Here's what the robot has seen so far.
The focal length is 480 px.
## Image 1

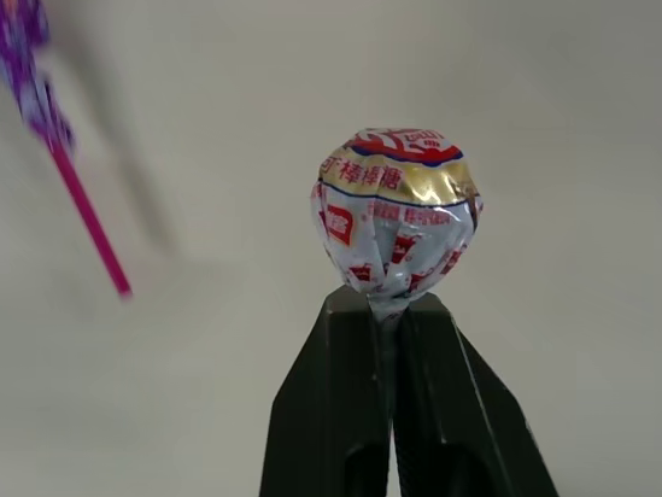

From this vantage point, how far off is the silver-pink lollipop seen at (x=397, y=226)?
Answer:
7.4 centimeters
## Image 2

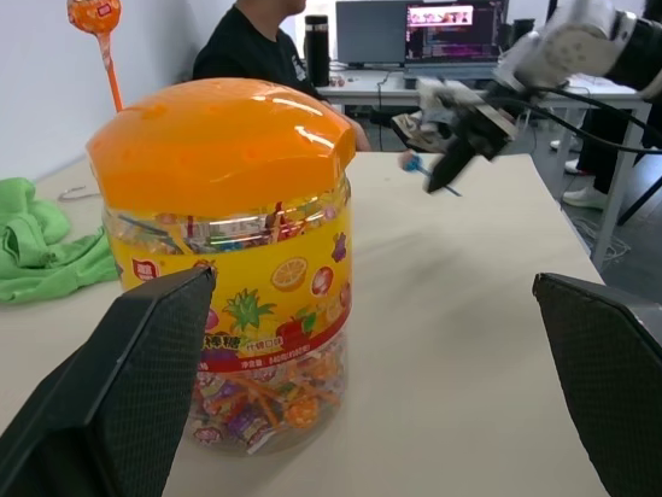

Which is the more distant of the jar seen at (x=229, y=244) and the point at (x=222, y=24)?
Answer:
the point at (x=222, y=24)
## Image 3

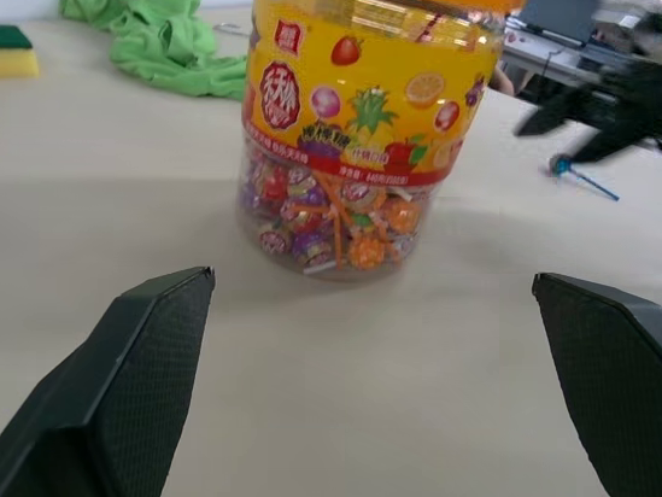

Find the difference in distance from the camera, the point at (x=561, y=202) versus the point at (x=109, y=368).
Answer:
41.2 centimeters
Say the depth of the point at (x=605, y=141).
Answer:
35.5 centimeters
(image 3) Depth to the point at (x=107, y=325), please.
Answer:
7.1 centimeters
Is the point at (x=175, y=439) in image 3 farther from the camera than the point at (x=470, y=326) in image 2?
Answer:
no
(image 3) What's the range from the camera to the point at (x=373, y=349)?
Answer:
25.9 centimeters
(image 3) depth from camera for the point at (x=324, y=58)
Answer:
22.2 centimeters
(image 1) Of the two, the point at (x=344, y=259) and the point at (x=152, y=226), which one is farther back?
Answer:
the point at (x=152, y=226)
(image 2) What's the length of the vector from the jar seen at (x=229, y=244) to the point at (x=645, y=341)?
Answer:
17.6 centimeters
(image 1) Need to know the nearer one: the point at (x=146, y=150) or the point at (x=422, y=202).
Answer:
the point at (x=422, y=202)
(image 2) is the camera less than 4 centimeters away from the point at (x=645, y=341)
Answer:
no
